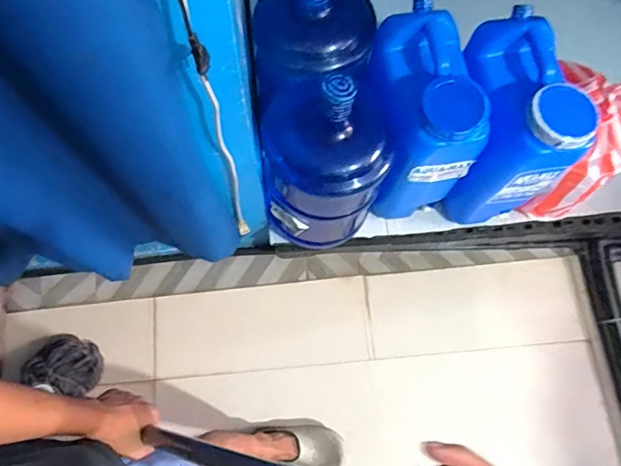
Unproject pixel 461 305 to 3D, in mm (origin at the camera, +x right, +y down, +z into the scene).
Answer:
(410, 199, 1312)

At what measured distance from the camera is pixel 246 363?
124.9cm

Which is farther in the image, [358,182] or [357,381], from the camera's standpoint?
[357,381]

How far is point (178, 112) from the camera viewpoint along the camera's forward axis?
726mm

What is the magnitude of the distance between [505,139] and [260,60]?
51.3 centimetres

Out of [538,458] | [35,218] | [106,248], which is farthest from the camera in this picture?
[538,458]

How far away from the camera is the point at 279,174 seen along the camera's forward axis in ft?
3.00

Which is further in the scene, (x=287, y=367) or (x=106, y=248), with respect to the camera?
(x=287, y=367)

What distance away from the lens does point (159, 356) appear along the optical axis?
3.982 feet

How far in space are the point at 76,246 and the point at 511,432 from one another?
1.15 m

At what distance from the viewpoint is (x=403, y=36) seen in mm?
917

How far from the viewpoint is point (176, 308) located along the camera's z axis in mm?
1254

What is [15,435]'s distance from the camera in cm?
42.6

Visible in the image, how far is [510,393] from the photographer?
126.8 centimetres

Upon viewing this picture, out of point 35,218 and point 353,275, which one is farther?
point 353,275

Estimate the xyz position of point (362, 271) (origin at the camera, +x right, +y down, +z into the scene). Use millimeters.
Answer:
(141, 106, 1302)

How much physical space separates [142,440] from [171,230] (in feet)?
1.73

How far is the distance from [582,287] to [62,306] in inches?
55.03

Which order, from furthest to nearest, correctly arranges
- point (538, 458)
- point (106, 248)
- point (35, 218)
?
point (538, 458) → point (106, 248) → point (35, 218)

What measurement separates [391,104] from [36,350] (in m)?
1.05

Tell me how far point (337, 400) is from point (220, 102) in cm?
90.8

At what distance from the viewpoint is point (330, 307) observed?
127.4 cm

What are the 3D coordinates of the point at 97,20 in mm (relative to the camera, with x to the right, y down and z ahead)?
(-261, -260, 575)
